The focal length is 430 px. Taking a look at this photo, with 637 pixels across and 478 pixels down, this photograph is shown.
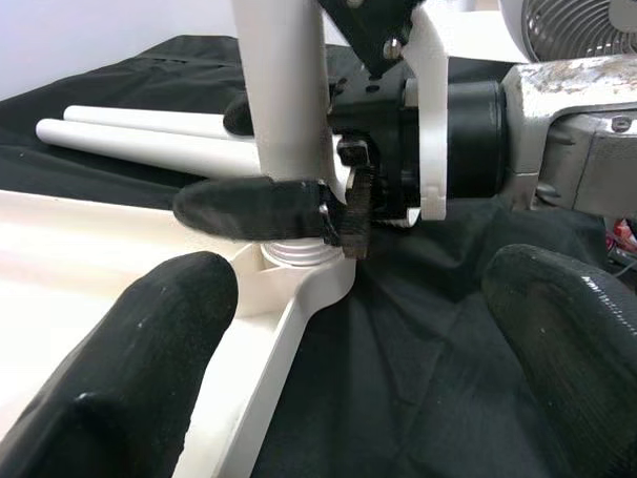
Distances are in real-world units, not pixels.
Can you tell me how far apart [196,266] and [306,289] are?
0.12 m

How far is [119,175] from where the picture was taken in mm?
349

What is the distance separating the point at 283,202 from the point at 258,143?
0.152 feet

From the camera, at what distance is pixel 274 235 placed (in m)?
0.17

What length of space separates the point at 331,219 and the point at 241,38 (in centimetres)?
8.1

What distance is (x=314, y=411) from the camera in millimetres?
186

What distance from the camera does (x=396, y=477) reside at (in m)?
0.16

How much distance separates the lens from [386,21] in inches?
5.00

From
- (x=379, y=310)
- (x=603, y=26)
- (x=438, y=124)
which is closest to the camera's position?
(x=438, y=124)

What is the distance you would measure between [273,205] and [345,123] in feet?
0.14

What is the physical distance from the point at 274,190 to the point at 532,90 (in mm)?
100

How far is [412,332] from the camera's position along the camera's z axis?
0.21 meters

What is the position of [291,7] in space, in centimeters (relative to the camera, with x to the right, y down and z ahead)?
(-1.0, -8.3, 15.4)

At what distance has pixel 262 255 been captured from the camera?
215 mm

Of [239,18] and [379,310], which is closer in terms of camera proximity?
[239,18]

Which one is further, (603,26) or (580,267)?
(603,26)

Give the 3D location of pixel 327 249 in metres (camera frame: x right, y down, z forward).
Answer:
(0.004, 0.005, 0.204)

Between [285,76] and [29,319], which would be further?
[29,319]

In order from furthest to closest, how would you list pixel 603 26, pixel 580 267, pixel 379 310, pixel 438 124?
pixel 603 26 → pixel 379 310 → pixel 438 124 → pixel 580 267

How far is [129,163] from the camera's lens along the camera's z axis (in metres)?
0.36

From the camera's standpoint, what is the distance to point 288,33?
0.519 ft

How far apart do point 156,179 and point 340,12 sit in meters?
0.25

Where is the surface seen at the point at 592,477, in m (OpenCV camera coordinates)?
(0.041, 0.036, 0.063)
